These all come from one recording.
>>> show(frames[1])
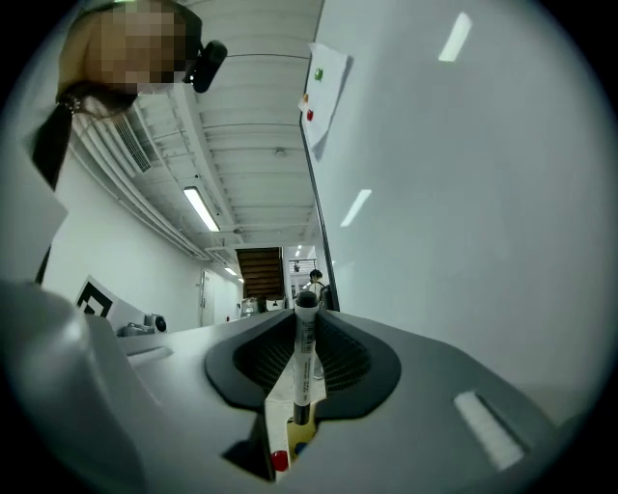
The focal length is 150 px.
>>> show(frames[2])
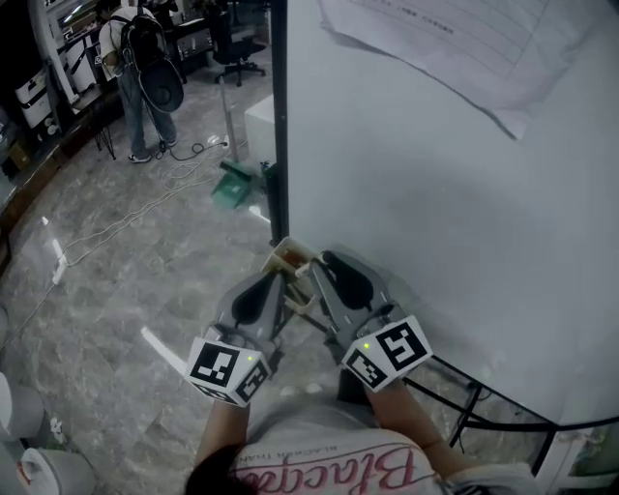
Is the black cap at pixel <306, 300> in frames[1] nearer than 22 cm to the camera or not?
Yes

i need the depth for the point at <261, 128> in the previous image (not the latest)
132 cm

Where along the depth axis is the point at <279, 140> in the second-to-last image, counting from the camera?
150 cm

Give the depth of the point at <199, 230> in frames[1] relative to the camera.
279 cm

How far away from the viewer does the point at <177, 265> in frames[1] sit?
262 cm

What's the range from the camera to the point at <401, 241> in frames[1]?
10 cm

